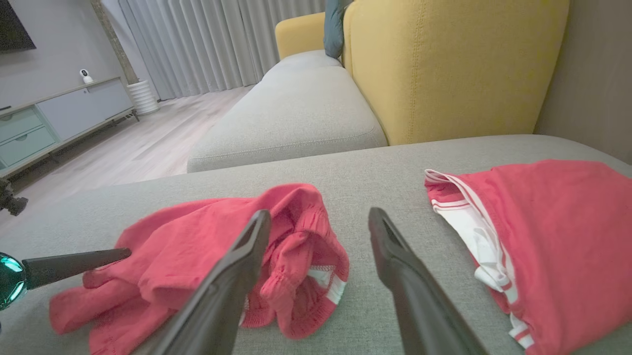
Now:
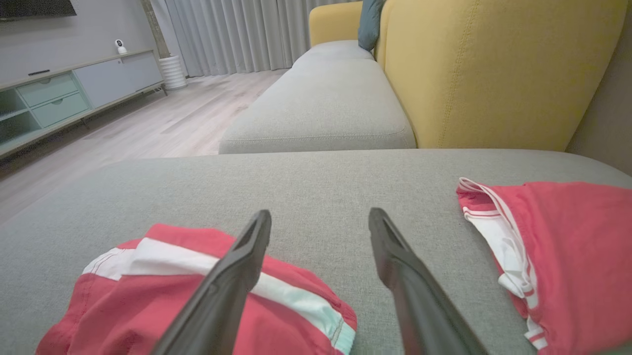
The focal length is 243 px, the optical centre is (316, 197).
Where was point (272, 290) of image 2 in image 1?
hidden
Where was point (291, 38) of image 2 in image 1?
[260, 53]
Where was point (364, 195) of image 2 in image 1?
[330, 199]
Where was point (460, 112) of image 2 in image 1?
[425, 106]
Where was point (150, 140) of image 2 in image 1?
[122, 167]
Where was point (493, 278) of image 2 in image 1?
[469, 273]
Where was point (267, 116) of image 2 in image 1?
[234, 130]
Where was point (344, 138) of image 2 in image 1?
[314, 144]
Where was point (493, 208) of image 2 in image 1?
[462, 197]
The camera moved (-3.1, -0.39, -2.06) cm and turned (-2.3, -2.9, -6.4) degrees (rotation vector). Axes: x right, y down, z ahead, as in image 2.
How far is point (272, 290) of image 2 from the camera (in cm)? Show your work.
Match in image 1: hidden, so can't triangulate
Estimated depth ≈ 16.4 cm
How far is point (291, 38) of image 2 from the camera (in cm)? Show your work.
Match in image 1: (260, 53)
Lens distortion: small
With the camera's turn undone = (260, 53) rotated by (2.3, 2.9, 6.4) degrees = (289, 36)
Parallax in x = 289 - 291 = -2 px, too small to triangulate
Estimated depth ≈ 330.3 cm
